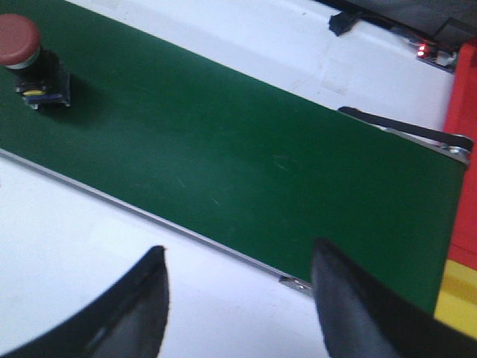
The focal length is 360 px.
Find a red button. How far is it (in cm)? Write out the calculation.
Pixel: (19, 31)
Edge pixels: (20, 16), (20, 63)
Size in the image = 63 − 16 = 47 px
True size ≈ 3.1 cm
Depth = focal length × true size / size in the image = 360 × 3.1 / 47 = 23.7 cm
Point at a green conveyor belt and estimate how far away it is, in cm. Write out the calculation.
Pixel: (261, 169)
Edge pixels: (187, 227), (248, 77)
Size in the image = √((248 − 187)² + (227 − 77)²) = 162 px
True size ≈ 14.4 cm
Depth = focal length × true size / size in the image = 360 × 14.4 / 162 = 32.0 cm
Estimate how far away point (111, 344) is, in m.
0.067
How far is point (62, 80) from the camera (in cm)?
29.0
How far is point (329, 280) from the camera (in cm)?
9.6
